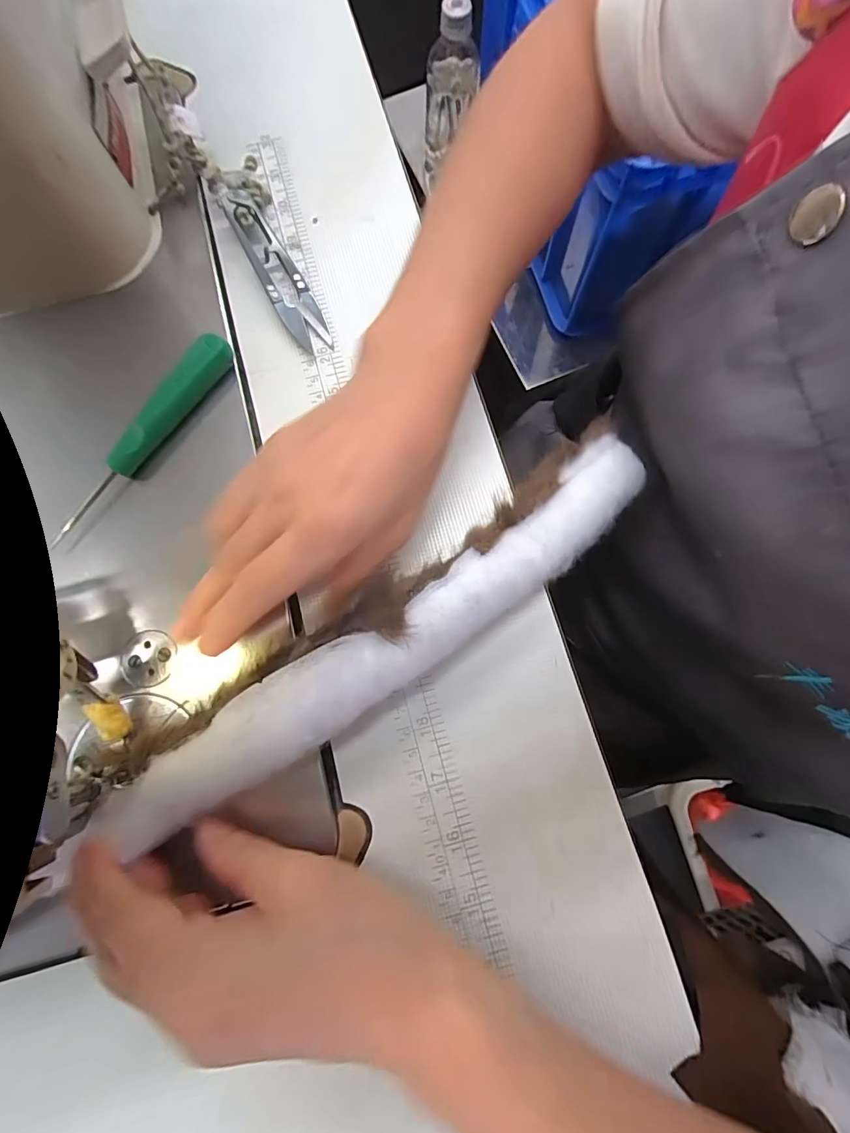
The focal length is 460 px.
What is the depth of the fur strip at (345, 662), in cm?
20.0
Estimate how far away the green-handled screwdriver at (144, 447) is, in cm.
23.4
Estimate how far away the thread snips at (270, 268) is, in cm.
25.4
